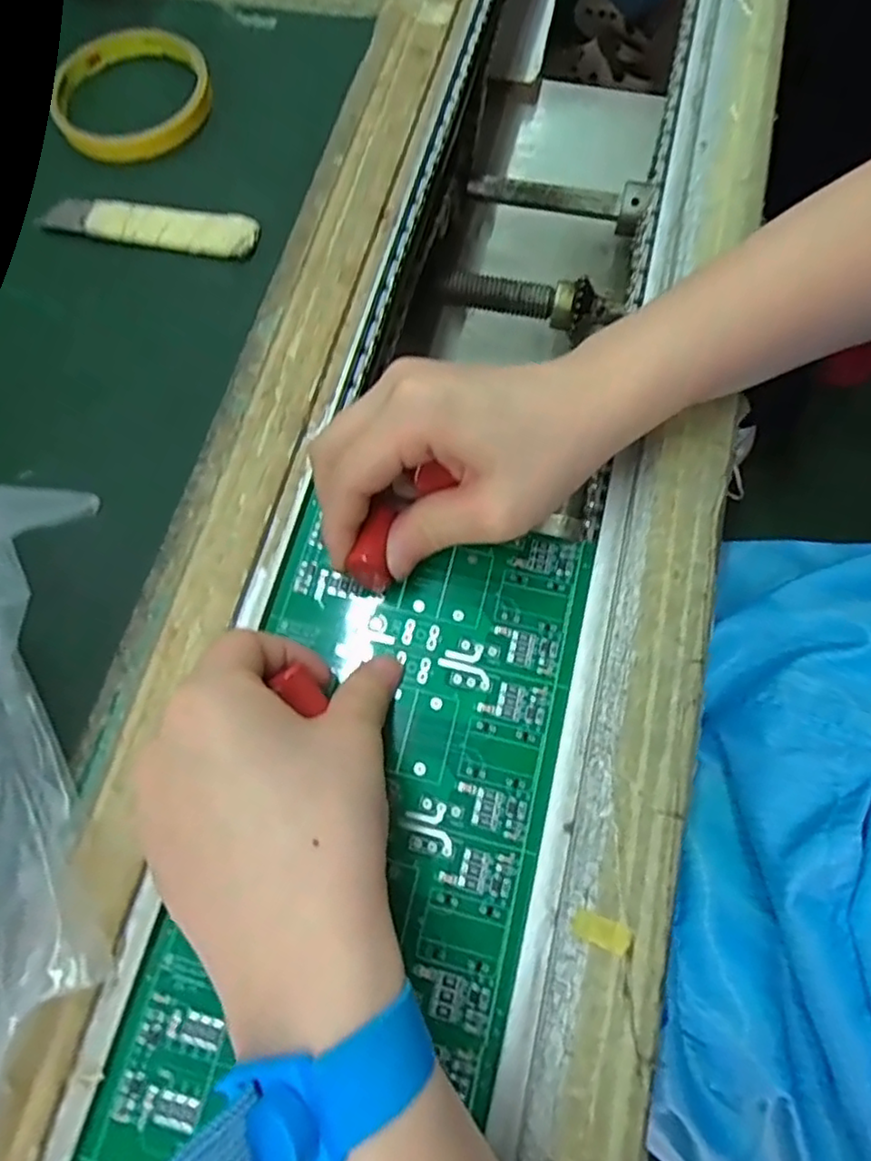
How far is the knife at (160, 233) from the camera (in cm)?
32.6
